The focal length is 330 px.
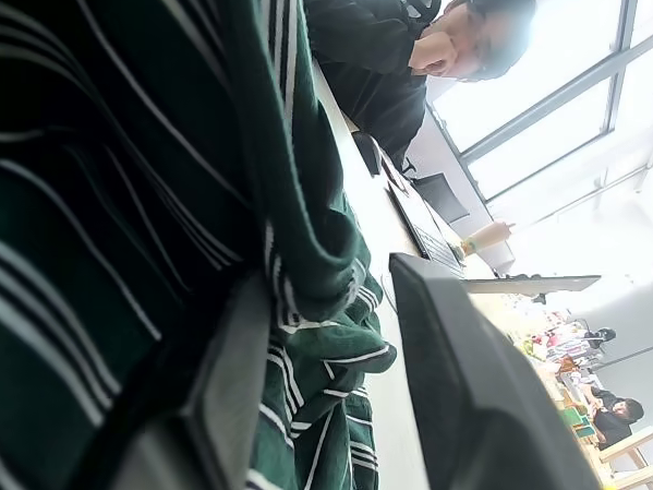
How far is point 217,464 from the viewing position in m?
0.06

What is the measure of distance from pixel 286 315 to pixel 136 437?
47mm

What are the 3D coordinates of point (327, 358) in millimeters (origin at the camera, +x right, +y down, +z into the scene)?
(0, 45, 130)

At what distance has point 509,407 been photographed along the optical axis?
60mm

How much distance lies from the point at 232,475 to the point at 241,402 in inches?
0.52

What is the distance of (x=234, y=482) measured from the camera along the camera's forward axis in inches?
2.53

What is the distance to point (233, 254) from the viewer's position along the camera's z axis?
95 mm

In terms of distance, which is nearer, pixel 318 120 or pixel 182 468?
pixel 182 468

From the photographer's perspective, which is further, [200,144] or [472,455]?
[200,144]

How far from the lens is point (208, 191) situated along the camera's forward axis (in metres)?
0.09

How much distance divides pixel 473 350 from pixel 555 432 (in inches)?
0.74

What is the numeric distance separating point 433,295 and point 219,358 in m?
0.05

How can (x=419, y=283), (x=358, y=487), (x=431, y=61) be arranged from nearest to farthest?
(x=419, y=283) → (x=358, y=487) → (x=431, y=61)

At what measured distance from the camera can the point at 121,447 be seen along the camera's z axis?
4.8 centimetres

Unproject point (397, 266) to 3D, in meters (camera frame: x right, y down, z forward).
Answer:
(0.019, 0.006, 0.090)

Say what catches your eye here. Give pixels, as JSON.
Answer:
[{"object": "cloth", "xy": [101, 196]}]

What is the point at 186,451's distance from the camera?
0.06m

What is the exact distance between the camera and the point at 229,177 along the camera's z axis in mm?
84
